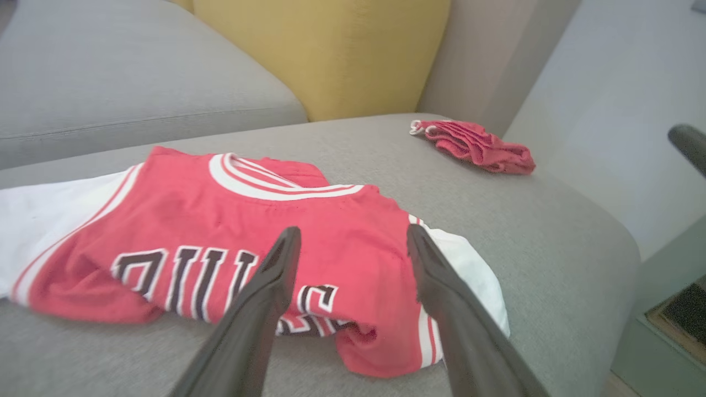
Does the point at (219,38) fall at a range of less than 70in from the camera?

Yep

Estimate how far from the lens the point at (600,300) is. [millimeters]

288mm

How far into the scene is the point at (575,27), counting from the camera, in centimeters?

65.2cm

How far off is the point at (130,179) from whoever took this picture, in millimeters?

230mm

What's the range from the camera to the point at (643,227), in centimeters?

65.3cm

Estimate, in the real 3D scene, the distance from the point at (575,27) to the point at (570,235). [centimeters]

64.5cm

